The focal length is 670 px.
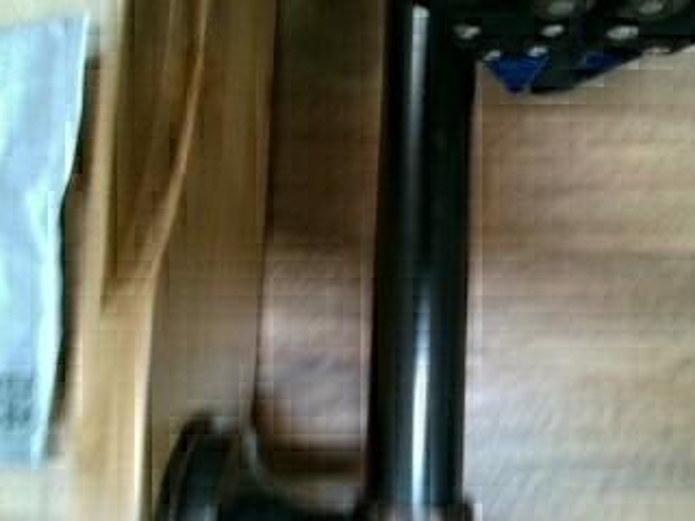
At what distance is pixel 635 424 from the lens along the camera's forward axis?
20.5cm

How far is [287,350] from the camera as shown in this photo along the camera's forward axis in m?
0.216

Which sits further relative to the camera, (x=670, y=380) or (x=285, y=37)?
(x=285, y=37)

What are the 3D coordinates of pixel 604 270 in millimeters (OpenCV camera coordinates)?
(82, 3, 210)

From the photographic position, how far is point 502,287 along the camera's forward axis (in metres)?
0.212

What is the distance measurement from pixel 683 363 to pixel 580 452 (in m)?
0.043

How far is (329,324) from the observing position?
21.5cm

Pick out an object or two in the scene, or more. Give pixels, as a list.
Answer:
- handle (420, 270)

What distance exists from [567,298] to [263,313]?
0.320ft

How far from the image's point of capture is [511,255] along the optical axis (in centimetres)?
21.3

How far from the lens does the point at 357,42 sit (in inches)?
8.77

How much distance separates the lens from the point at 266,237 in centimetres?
22.0

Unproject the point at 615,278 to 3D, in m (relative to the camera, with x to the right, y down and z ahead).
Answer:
(0.086, 0.006, 0.209)

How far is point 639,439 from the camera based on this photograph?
0.204 m

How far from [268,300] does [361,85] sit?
7.7 cm

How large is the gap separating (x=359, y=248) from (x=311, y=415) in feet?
0.181
